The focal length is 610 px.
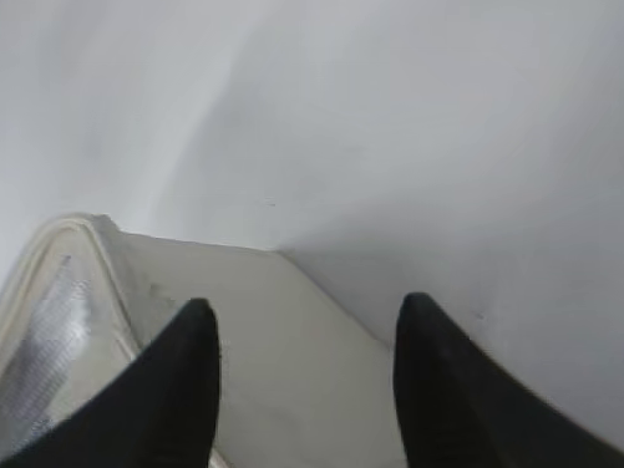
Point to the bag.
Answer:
(262, 354)

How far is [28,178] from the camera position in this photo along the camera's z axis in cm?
48.6

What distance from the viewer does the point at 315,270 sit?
30.7 centimetres

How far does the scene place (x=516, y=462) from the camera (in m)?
0.067

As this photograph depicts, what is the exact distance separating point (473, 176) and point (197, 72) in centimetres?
19.7

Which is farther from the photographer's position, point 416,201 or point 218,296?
point 416,201

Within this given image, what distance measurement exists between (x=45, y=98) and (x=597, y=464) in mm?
499

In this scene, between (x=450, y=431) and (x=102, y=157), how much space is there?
391 mm

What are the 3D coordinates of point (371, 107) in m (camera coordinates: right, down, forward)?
(0.029, -0.062, 0.297)

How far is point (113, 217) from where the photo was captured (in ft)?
1.354

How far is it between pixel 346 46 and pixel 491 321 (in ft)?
0.507

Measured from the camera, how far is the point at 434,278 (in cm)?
26.8

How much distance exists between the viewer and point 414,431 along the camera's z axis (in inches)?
4.16

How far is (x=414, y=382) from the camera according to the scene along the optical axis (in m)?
0.104

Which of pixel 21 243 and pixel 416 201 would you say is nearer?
pixel 416 201

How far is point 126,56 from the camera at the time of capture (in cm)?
42.4

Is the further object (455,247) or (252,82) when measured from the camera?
(252,82)

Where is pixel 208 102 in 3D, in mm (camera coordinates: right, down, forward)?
(-63, -80, 369)
